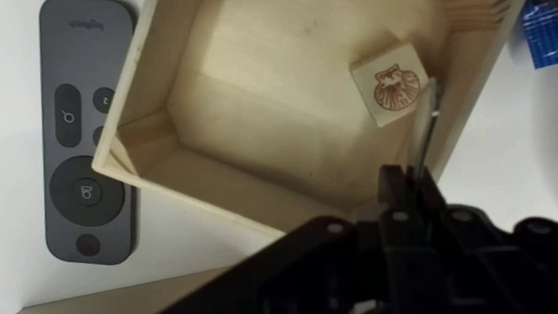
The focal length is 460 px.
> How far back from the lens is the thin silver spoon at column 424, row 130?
0.153 meters
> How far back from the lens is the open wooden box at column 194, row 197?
0.202 meters
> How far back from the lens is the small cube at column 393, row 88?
0.204 meters
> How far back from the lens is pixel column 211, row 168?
0.238 meters
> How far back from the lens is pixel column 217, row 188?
0.220 meters
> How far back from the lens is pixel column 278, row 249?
0.112 meters
